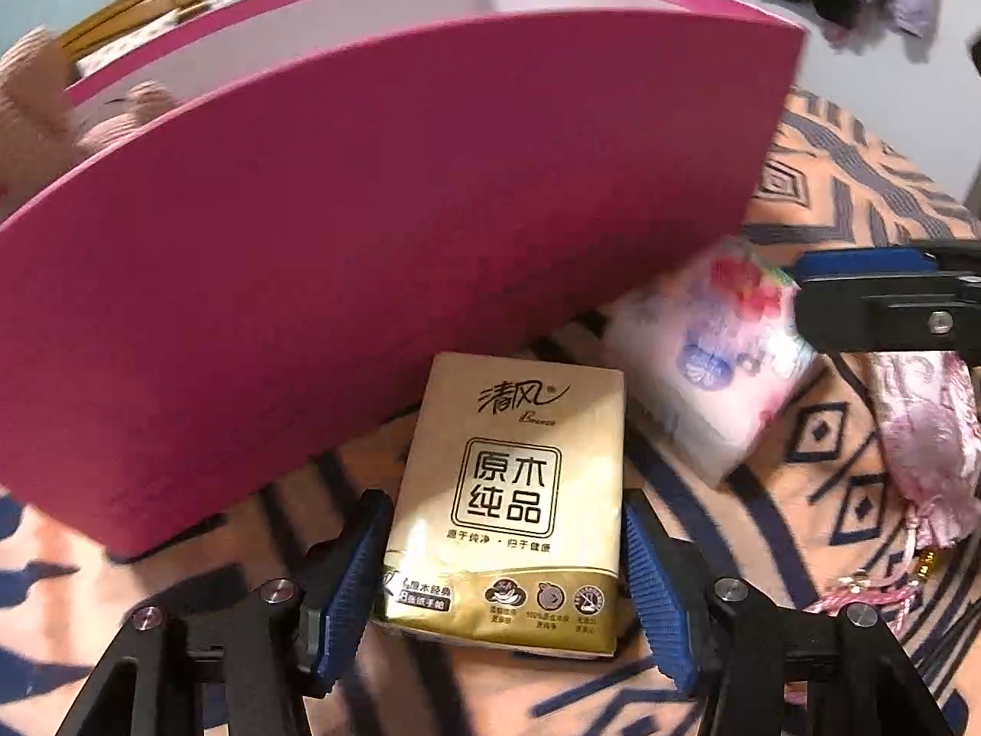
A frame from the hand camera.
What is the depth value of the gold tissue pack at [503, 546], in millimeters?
100 millimeters.
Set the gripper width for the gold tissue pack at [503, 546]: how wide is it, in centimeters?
5.2 centimeters.
